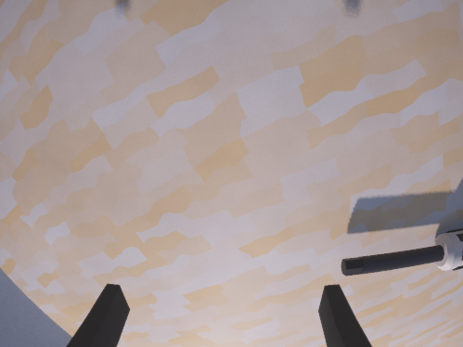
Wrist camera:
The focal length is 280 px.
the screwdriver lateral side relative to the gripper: Right.
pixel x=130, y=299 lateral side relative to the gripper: Left.
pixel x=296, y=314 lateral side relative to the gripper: Right.
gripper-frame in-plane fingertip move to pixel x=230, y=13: Right 0.4 centimetres, up 10.3 centimetres.
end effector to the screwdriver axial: 3.1 centimetres.
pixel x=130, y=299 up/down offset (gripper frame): Down 6.5 centimetres.
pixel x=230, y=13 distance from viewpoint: 9.7 centimetres.
